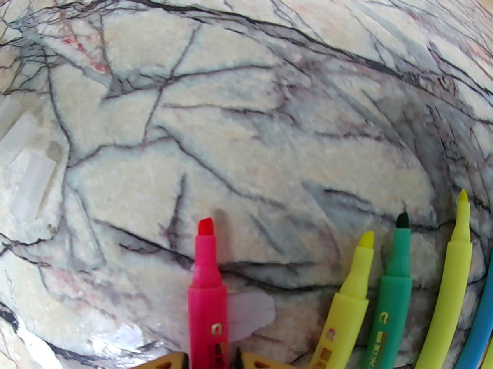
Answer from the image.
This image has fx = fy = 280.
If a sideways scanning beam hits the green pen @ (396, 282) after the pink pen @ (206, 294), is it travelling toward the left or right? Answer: right
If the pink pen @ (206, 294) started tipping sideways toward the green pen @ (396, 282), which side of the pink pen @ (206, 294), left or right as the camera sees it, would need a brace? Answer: right
